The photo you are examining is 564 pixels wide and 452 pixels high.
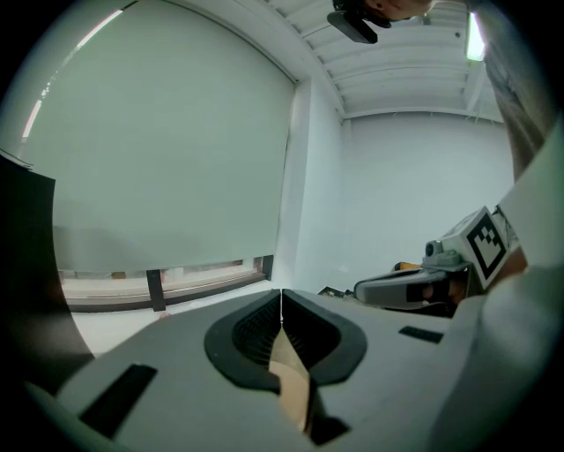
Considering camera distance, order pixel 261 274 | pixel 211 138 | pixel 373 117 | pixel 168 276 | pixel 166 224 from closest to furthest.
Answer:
pixel 166 224
pixel 211 138
pixel 168 276
pixel 261 274
pixel 373 117

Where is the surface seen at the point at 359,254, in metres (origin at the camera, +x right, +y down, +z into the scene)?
(0.992, 0.356, 1.580)

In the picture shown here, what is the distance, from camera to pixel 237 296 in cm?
88.8

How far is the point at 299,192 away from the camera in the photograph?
102.4cm

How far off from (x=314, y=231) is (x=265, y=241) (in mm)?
458

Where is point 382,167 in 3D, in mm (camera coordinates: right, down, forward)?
(1272, -761, 1381)

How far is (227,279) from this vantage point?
100.0cm

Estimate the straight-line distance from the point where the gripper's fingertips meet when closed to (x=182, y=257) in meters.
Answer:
0.723

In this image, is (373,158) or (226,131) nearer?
(226,131)

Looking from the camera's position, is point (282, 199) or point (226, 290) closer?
point (226, 290)

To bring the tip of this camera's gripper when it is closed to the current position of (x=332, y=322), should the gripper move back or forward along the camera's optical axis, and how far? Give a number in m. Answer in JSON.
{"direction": "back", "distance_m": 0.055}

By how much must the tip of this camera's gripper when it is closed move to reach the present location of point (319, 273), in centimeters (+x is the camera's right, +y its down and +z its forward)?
(40.6, 46.4, 132.0)

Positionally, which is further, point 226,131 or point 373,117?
point 373,117

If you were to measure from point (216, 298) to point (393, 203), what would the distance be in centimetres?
203.1

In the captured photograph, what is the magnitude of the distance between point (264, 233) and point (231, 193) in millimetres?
393

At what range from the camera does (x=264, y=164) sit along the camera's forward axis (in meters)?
0.922

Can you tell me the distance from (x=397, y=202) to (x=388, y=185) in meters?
0.238

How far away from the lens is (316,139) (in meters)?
1.070

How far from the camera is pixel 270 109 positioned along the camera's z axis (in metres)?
0.870

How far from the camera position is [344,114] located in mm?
1479

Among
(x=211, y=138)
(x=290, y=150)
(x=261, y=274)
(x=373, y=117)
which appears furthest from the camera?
(x=373, y=117)

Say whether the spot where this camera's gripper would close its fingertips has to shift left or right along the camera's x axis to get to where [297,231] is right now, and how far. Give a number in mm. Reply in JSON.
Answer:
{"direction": "right", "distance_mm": 107}

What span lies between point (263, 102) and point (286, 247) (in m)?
1.178

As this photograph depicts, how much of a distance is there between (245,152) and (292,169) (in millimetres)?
420

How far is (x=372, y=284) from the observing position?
13.0 centimetres

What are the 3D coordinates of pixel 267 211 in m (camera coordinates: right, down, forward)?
(-0.115, -0.120, 1.007)

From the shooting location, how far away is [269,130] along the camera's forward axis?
35.39 inches
